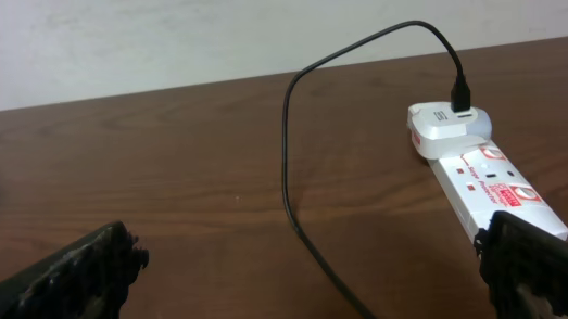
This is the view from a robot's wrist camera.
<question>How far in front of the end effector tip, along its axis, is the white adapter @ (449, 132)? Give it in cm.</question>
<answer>21.6 cm along the approach axis.</answer>
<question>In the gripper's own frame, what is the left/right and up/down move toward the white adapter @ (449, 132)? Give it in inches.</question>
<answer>Shift 5.3 in right and 2.8 in down.</answer>
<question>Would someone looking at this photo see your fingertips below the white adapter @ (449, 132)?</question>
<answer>Yes.</answer>
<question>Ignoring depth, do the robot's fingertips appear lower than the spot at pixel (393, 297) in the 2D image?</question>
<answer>No.</answer>
